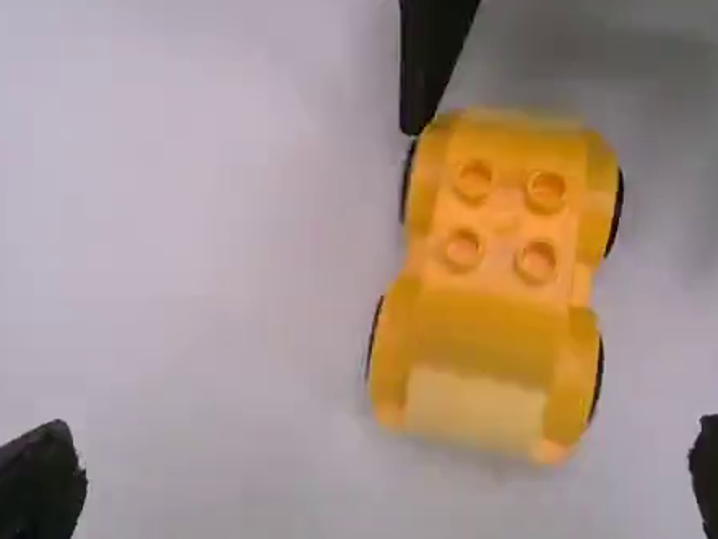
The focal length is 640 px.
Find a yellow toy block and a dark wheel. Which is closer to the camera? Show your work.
Yellow toy block: at (486, 351), depth ≈ 14.8 cm
Dark wheel: at (616, 218), depth ≈ 17.1 cm
Compare the depths: 14.8 < 17.1
Closer: yellow toy block
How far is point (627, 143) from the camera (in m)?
0.20
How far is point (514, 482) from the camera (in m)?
0.17
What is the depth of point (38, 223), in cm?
21.3
